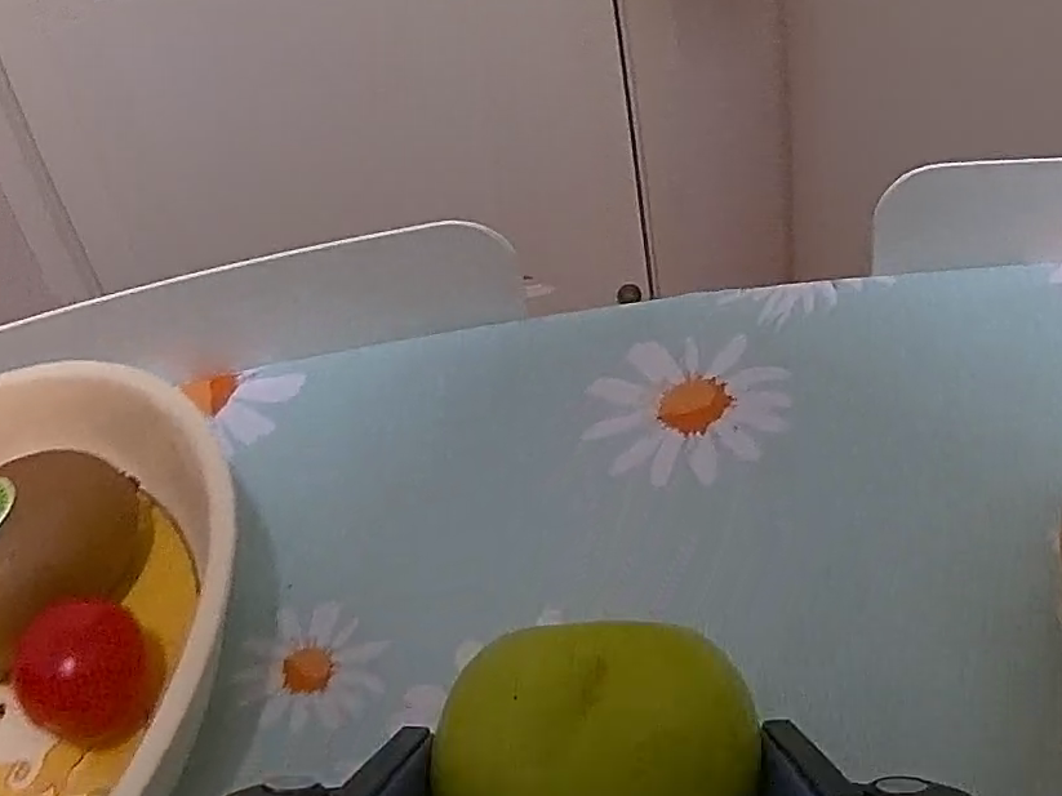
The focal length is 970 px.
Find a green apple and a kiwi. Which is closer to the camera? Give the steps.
Green apple: pixel (598, 772), depth ≈ 12.5 cm
Kiwi: pixel (36, 572), depth ≈ 19.2 cm
Depths: 12.5 < 19.2
Answer: green apple
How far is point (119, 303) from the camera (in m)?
0.261
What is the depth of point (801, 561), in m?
0.212
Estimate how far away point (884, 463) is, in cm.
22.7
